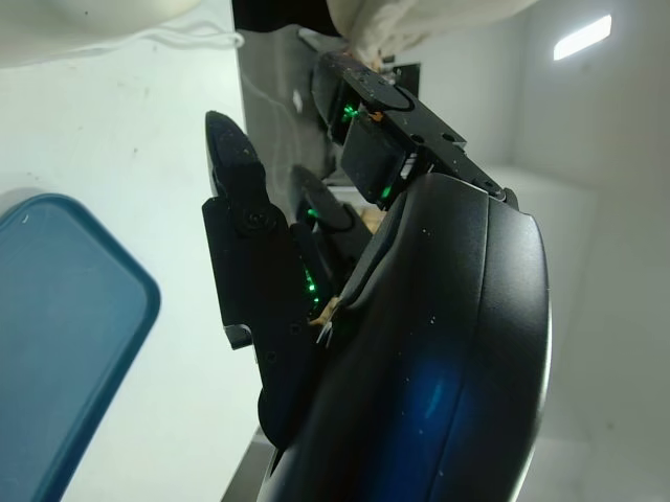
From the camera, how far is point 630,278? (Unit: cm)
I'd estimate 287.7 cm.

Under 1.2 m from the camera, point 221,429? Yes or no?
Yes

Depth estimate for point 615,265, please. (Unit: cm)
Looks like 300.0 cm.

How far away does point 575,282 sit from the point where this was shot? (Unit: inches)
About 132.4 in.

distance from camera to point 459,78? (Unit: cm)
Maybe 374.1 cm.

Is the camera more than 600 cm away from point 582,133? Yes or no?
No

